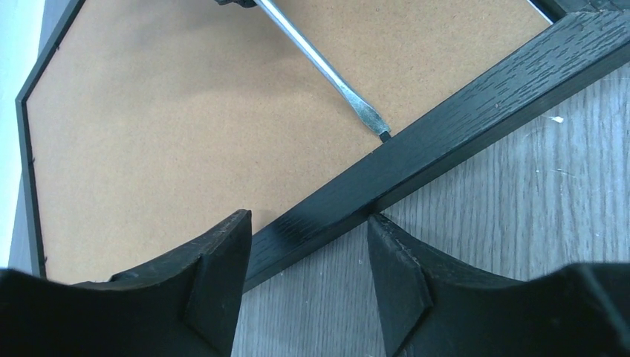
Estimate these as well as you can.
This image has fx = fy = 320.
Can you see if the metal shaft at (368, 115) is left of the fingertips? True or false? false
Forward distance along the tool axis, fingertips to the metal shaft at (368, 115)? Close to 3.0 cm.
